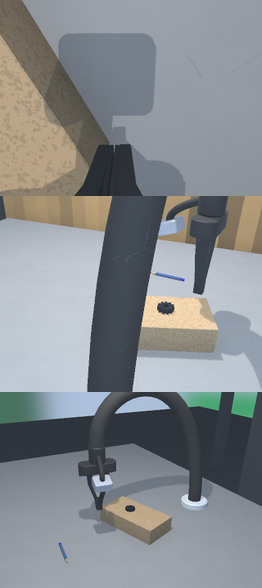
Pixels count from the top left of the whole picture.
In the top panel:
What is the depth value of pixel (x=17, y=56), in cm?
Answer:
10.8 centimeters
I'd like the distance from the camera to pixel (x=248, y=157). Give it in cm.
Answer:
17.6 centimeters
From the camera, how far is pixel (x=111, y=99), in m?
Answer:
0.162 meters
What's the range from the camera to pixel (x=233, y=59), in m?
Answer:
0.152 meters
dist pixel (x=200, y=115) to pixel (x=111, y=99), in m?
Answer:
0.062 meters
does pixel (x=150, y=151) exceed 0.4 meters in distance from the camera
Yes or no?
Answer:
No
